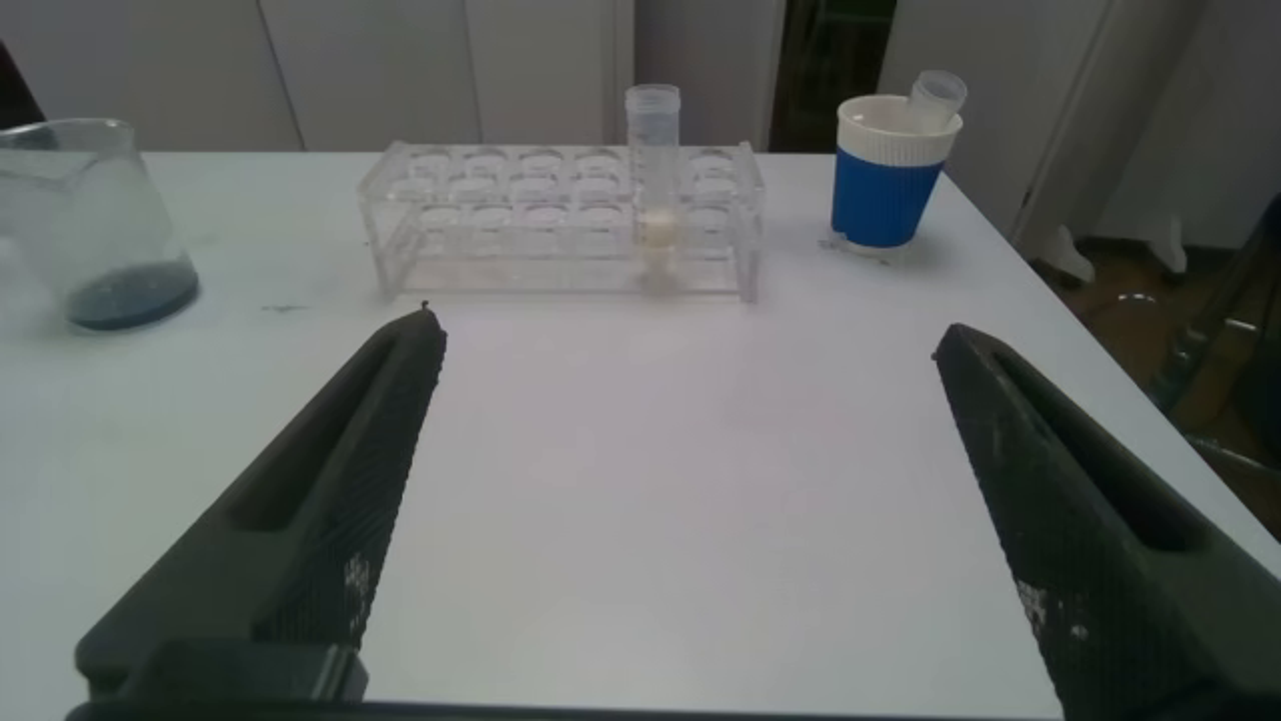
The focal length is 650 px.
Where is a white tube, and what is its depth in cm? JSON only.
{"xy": [655, 185], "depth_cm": 38.4}
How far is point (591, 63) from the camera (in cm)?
104.4
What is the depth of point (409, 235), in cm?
41.5
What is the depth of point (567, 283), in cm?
42.0
